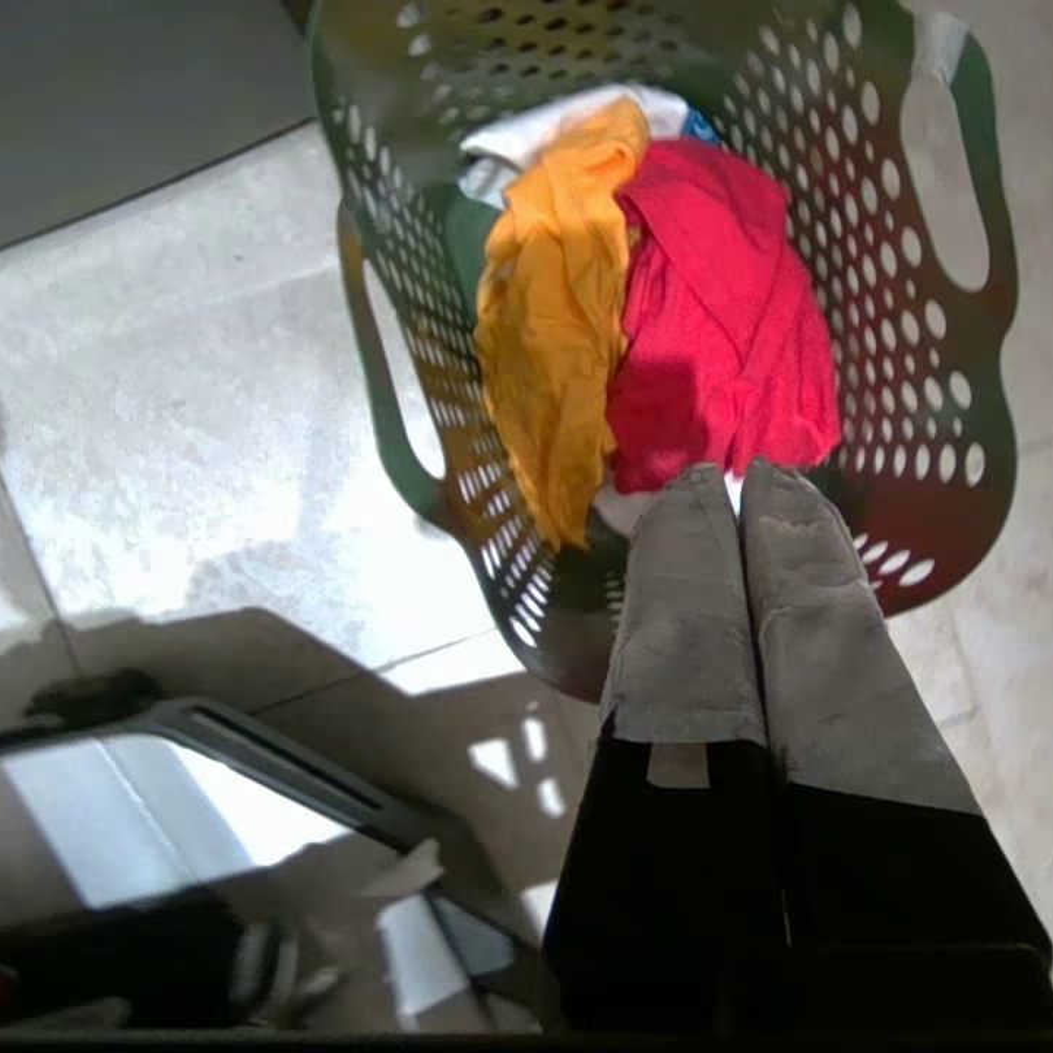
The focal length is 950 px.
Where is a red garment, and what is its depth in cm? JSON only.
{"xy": [721, 392], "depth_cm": 62.3}
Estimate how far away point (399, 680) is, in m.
0.748
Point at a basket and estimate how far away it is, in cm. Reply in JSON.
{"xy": [793, 70], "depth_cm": 56.3}
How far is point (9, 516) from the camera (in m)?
0.709
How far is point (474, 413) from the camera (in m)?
0.592
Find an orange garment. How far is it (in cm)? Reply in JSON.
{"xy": [553, 287], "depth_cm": 60.4}
